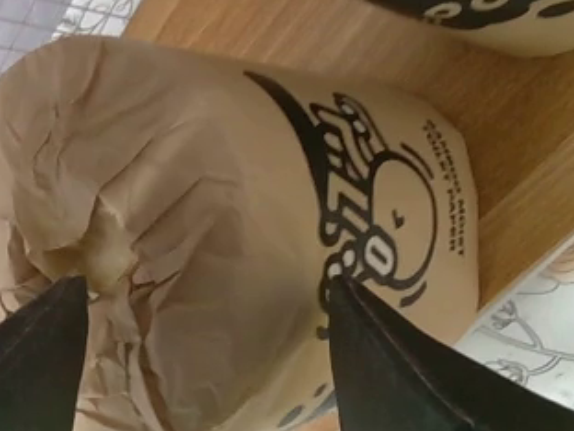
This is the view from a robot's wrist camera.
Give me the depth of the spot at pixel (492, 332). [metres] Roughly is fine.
0.24 m.
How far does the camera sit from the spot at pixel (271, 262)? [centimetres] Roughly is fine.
15 cm.
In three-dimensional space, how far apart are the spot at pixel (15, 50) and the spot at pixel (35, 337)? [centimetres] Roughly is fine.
31 cm.
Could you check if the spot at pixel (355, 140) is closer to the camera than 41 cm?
Yes.
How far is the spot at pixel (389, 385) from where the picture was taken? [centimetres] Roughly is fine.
10 cm.
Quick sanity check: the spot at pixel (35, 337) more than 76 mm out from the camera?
Yes.
